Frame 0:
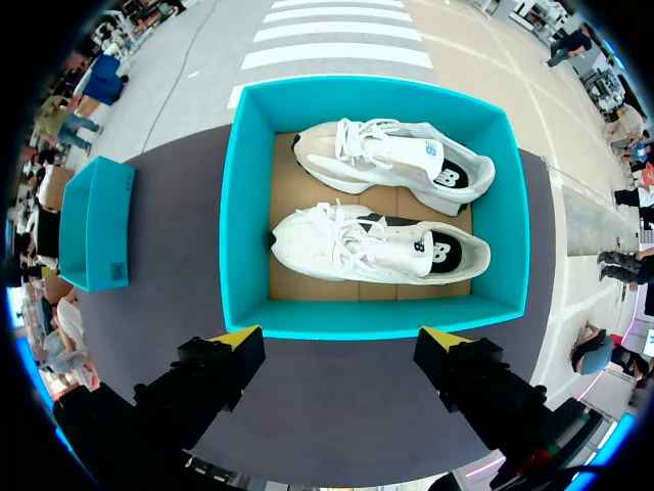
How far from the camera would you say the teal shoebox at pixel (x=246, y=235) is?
24.9cm
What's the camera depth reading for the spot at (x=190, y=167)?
33.2cm
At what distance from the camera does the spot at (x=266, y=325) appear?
21.2cm
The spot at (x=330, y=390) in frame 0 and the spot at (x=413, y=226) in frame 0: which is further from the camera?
the spot at (x=330, y=390) in frame 0
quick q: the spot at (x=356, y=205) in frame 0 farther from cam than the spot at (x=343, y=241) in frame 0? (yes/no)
yes
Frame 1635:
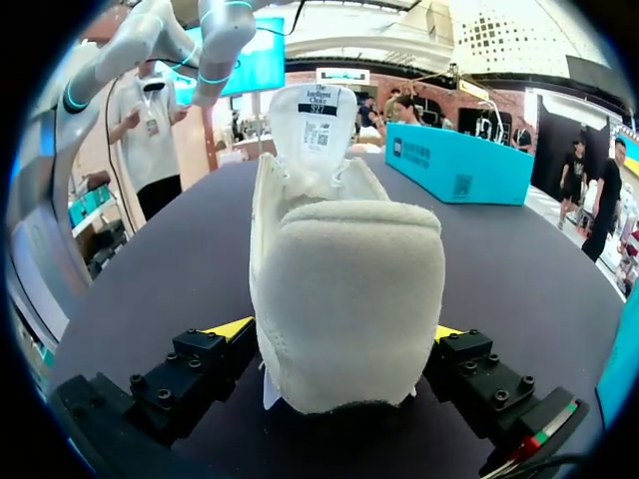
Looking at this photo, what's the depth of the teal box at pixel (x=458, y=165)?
31.7cm
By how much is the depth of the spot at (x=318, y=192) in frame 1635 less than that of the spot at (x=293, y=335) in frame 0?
2.7cm
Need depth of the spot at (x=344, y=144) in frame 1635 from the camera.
15.0cm
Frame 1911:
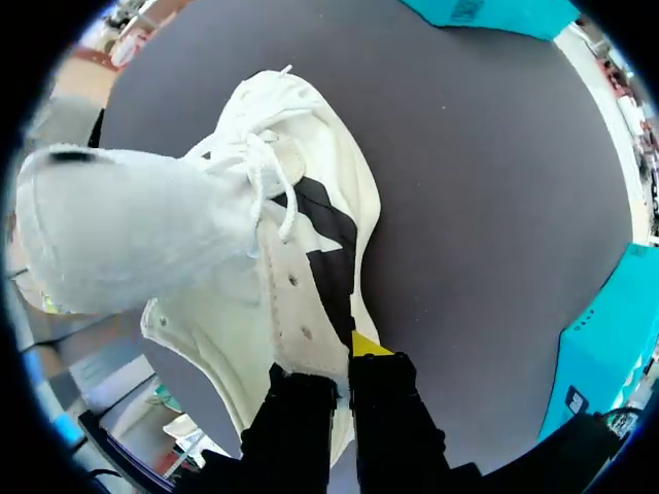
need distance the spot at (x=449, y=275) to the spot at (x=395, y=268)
4.8cm
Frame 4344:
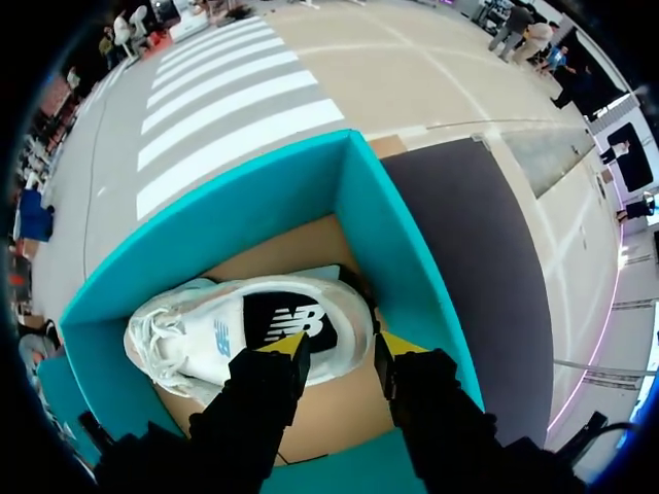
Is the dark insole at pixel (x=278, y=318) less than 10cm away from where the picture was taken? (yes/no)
no
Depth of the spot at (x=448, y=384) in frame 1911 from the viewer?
18.1cm
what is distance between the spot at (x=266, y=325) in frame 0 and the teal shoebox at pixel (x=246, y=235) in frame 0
11.2cm
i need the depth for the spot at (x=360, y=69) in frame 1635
465.7cm
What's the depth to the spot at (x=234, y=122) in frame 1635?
353.6cm
